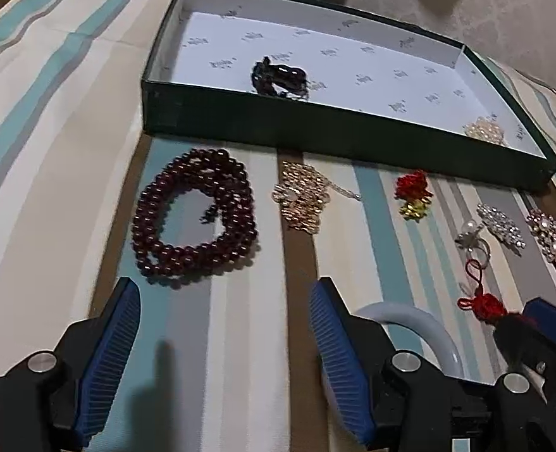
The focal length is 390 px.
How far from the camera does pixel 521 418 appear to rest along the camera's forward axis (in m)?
0.062

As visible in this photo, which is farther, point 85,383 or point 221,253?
point 221,253

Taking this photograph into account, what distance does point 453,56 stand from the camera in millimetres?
403

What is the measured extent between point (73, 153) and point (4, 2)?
0.304m

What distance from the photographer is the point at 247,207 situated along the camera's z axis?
186mm

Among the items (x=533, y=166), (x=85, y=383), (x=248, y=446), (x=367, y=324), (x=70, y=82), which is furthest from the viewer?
(x=533, y=166)

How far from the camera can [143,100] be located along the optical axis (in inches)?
7.83

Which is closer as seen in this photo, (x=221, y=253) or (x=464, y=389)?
(x=464, y=389)

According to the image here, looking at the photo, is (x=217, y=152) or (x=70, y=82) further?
(x=70, y=82)

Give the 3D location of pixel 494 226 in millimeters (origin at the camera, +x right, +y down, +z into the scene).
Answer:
(148, 3, 236)

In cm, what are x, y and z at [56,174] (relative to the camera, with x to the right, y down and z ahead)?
(-11.5, -2.6, 18.0)

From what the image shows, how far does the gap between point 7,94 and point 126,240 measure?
0.152 meters

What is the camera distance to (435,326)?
0.570ft

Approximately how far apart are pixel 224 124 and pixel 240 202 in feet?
0.183

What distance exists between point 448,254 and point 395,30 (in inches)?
11.12

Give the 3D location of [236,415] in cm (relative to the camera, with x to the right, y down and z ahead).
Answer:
(-1.3, 7.1, 13.3)

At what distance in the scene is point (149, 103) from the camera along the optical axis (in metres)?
0.200

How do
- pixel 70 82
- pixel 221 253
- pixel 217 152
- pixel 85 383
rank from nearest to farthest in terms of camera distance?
pixel 85 383 → pixel 221 253 → pixel 217 152 → pixel 70 82

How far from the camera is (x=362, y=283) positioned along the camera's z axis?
0.187 m

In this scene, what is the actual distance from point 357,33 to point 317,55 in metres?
0.082

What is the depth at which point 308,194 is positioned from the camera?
214 mm

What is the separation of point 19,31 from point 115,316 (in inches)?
12.57

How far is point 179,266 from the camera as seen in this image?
0.521ft
